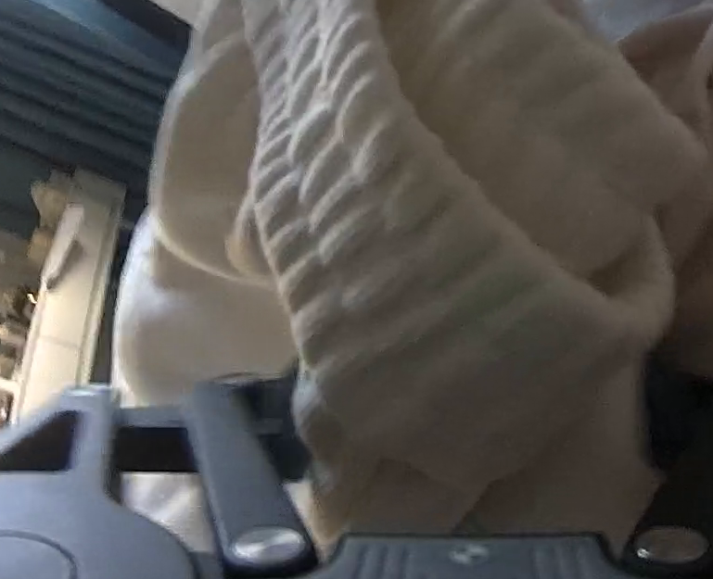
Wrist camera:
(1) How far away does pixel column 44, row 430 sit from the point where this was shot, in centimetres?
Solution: 8.4 centimetres
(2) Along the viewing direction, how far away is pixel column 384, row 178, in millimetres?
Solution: 86 millimetres
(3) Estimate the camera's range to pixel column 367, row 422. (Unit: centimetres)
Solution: 9.1 centimetres
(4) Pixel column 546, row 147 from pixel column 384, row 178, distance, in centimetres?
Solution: 2.3 centimetres
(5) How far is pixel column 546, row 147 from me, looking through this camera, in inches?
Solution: 3.5 inches
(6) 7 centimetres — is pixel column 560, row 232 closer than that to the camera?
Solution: no
